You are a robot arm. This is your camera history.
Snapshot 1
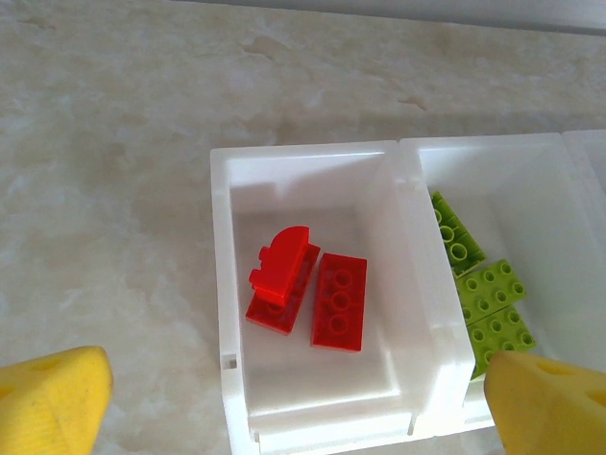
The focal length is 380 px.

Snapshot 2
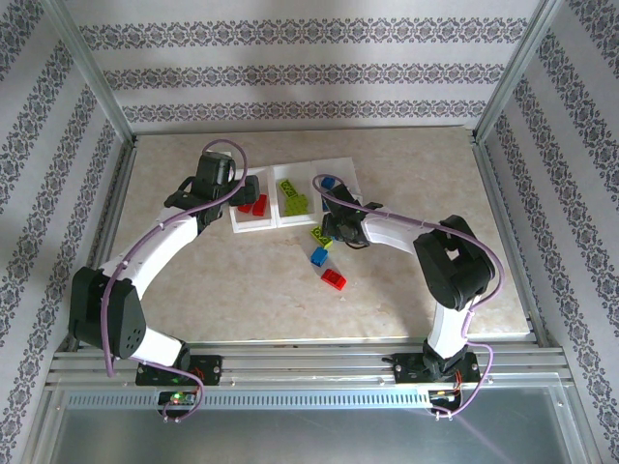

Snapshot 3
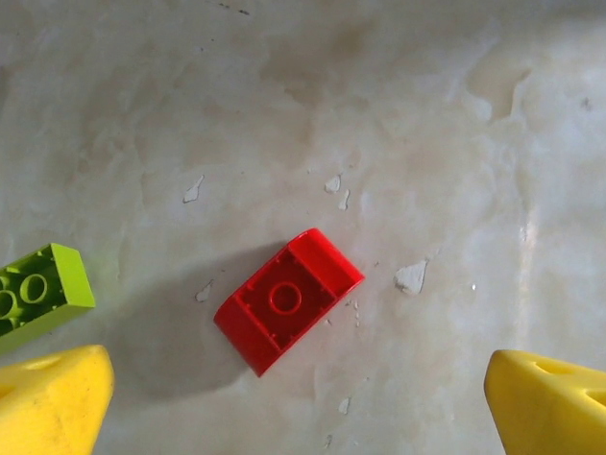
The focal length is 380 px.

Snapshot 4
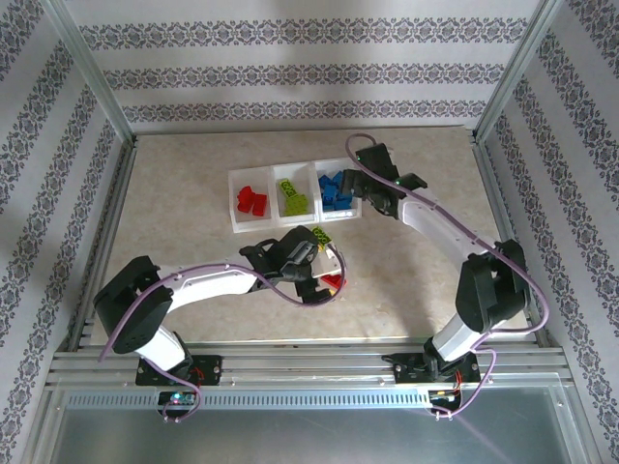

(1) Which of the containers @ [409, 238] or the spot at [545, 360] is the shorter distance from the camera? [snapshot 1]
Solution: the spot at [545, 360]
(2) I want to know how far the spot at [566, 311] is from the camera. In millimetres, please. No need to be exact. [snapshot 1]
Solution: 253 mm
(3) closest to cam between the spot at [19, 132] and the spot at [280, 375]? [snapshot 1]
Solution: the spot at [280, 375]
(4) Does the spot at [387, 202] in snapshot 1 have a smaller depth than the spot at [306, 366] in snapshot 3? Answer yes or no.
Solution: no
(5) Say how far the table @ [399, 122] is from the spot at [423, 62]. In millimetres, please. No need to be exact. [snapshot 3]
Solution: 38 mm
